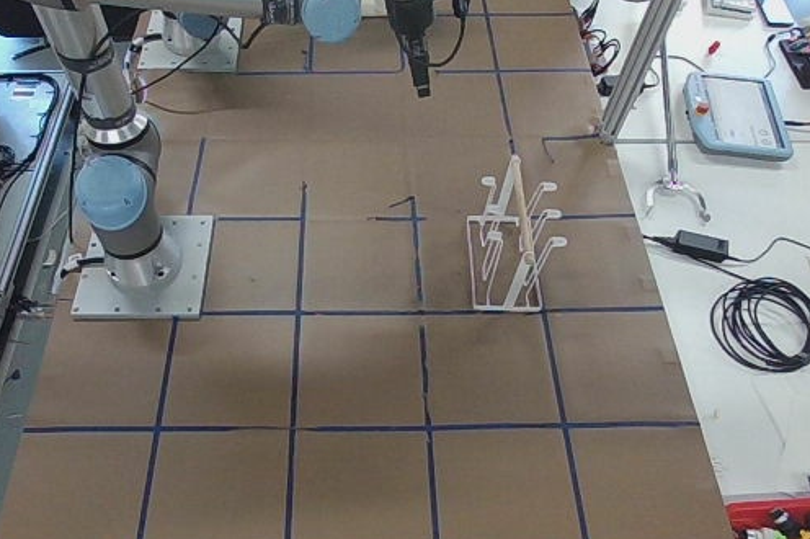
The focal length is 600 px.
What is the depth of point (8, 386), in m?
1.997
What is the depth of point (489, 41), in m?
1.593
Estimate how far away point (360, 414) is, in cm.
107.6
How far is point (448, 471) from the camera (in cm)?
102.2
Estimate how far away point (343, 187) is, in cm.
134.3
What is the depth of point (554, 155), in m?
1.389
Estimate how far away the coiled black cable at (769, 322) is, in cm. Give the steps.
Endpoints: (732, 285), (806, 359)
Actual span ~ 20.2 cm
Span in pixels = sqrt((806 - 732)**2 + (359 - 285)**2) = 105 px
Depth = focal length * actual span / span in pixels = 600 * 20.2 / 105 = 115.4 cm
